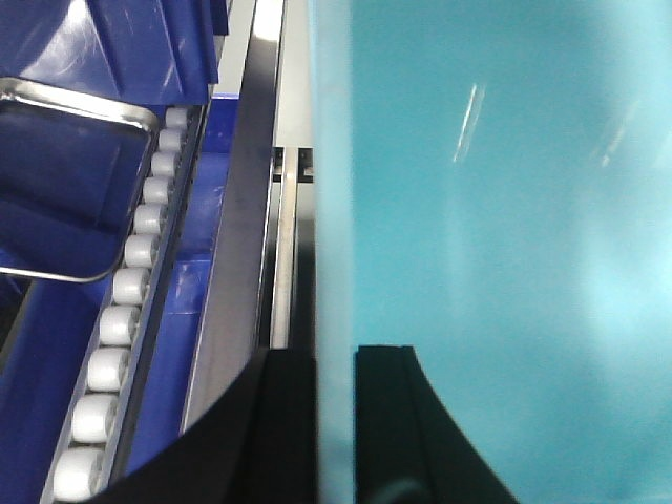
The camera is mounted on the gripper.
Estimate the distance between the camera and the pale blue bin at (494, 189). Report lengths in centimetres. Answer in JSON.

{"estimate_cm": 21}

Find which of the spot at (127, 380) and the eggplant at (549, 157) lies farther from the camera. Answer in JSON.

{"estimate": null}

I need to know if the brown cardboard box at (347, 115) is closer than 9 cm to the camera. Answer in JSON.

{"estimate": null}

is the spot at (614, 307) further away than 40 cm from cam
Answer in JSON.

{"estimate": false}

